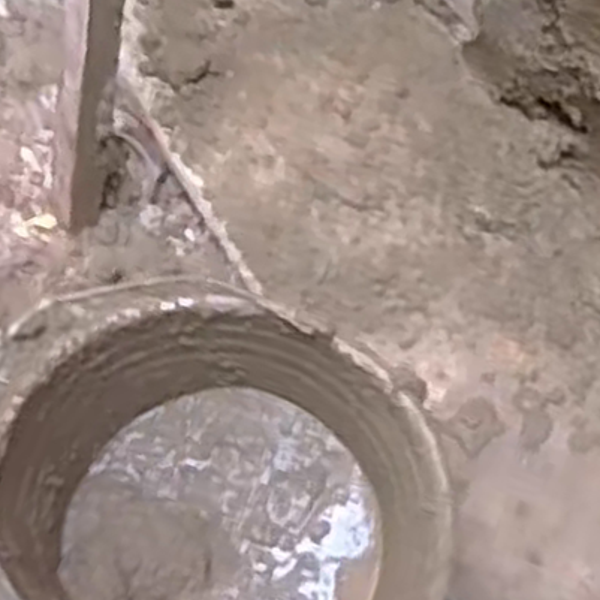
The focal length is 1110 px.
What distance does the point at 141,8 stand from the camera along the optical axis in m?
1.050

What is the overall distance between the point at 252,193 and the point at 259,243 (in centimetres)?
4.9

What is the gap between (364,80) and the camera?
103.7cm

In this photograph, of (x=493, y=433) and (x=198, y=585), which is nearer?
(x=198, y=585)

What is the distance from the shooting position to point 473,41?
1.016m

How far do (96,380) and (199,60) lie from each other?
381 mm

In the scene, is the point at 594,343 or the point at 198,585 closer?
the point at 198,585

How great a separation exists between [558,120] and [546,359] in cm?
20.6

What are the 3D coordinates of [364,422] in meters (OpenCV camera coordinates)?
(0.045, 0.086, 0.787)

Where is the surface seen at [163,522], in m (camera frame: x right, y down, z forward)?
(-0.099, 0.161, 0.819)

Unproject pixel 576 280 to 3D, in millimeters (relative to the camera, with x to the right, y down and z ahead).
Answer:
(233, -17, 931)

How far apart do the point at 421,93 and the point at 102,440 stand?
441mm

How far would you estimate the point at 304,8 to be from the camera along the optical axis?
3.514ft

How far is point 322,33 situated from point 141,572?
1.759ft

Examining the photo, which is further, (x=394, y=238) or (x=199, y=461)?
(x=394, y=238)

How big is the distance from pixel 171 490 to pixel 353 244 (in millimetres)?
268

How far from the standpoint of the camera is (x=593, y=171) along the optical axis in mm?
941

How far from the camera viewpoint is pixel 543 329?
92.0cm

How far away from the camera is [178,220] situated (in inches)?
40.47

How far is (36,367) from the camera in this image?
737 millimetres

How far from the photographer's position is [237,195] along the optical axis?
3.185 ft
